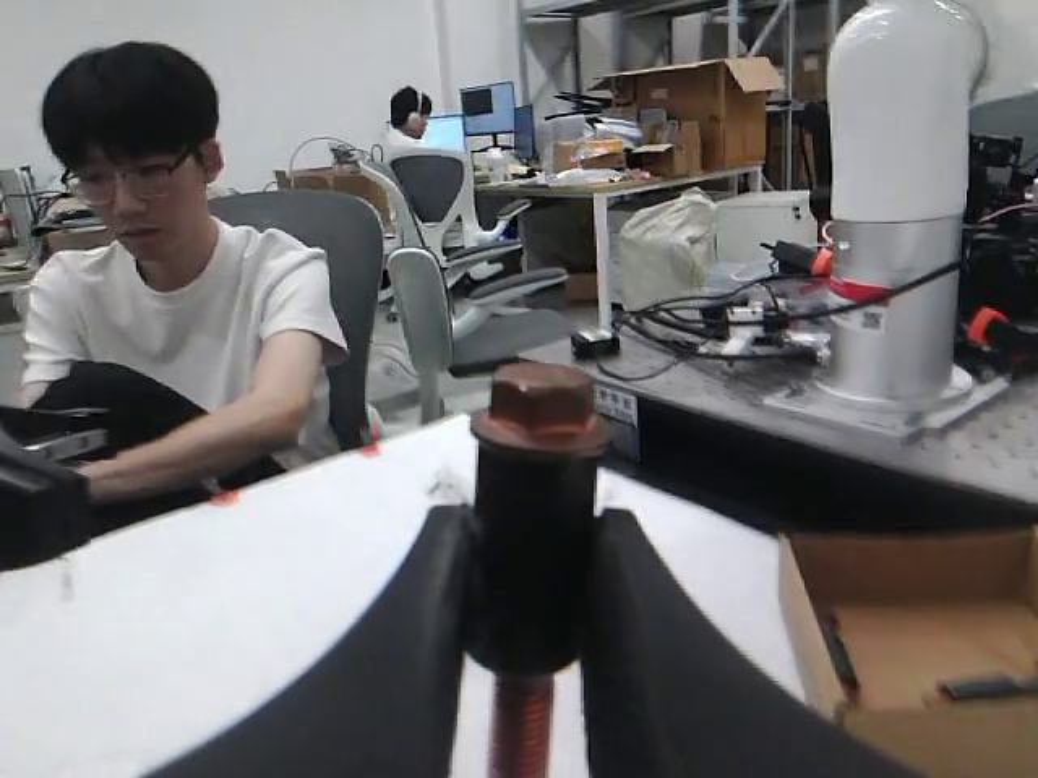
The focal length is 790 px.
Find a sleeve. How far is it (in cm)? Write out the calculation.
Location: (59, 347)
Endpoints: (54, 380), (61, 263)
Apparent span = sqrt((61 - 54)**2 + (380 - 263)**2) = 117 px
Real span ~ 14.2 cm
Distance from the camera = focal length * real span / apparent span = 790 * 14.2 / 117 = 95.9 cm
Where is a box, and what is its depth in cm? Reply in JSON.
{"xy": [931, 611], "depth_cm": 48.0}
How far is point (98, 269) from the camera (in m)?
0.946
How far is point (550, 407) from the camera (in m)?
0.107
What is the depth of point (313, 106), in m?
3.706
